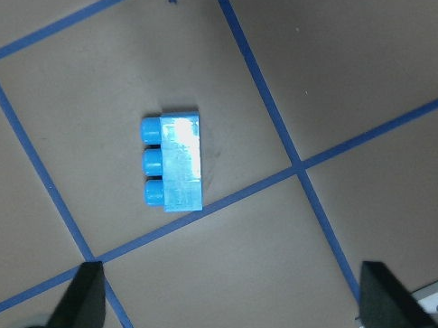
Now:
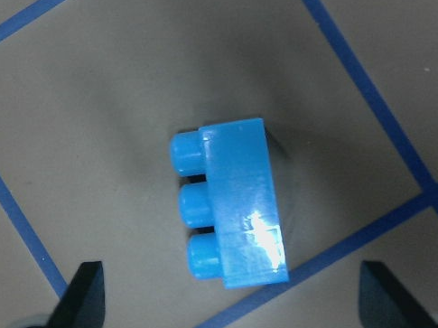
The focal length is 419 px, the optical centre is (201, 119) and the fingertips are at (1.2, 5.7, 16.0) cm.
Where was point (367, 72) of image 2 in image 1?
[270, 91]
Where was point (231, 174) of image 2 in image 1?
[176, 146]
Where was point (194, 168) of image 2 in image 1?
[154, 140]
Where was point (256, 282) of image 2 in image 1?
[183, 210]
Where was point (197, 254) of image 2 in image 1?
[150, 191]
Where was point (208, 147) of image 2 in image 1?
[163, 129]
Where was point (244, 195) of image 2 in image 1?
[182, 159]
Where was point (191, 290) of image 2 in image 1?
[144, 212]
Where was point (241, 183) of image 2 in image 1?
[182, 152]
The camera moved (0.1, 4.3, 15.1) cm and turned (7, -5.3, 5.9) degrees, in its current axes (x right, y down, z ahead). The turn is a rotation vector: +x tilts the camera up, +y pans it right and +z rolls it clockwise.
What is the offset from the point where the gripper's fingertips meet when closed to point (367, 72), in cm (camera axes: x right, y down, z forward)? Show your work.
Same point in image 1: (270, 91)
Lens distortion: small
With the camera's turn undone = (270, 91) rotated by (-7, 5.3, -5.9) degrees = (310, 133)
Disparity in y = 133 - 72 = 61 px
Pixels from centre = 133 - 119 = 14 px
Depth = (focal length × move down - pixels from centre × move ahead) / disparity = (419 × 4.3 - 14 × 15.1) / 61 = (1801.7 - 211.4) / 61 = 1590.3 / 61 = 26.1 cm
Right of the camera = (x - centre x) × depth / focal length = (367 - 201) × 26.1 / 419 = 10.3 cm
Down from the camera = (y - centre y) × depth / focal length = (72 - 119) × 26.1 / 419 = -2.9 cm
From the fingertips = (right, down, depth) - fingertips = (10.3, -2.9, 26.1) - (1.2, 5.7, 16.0) = (9.1, -8.6, 10.1) cm
Between the fingers? no
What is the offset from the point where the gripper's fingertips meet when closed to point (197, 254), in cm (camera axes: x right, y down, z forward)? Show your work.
Same point in image 1: (150, 191)
Lens distortion: small
With the camera's turn undone = (150, 191) rotated by (-7, 5.3, -5.9) degrees = (199, 247)
Disparity in y = 247 - 254 = -7 px, too small to triangulate
Depth by eye ≈ 24.2 cm
Right of the camera = (x - centre x) × depth / focal length = (197 - 201) × 24.2 / 419 = -0.2 cm
Down from the camera = (y - centre y) × depth / focal length = (254 - 119) × 24.2 / 419 = 7.8 cm
From the fingertips = (right, down, depth) - fingertips = (-0.2, 7.8, 24.2) - (1.2, 5.7, 16.0) = (-1.4, 2.1, 8.2) cm
Between the fingers? no
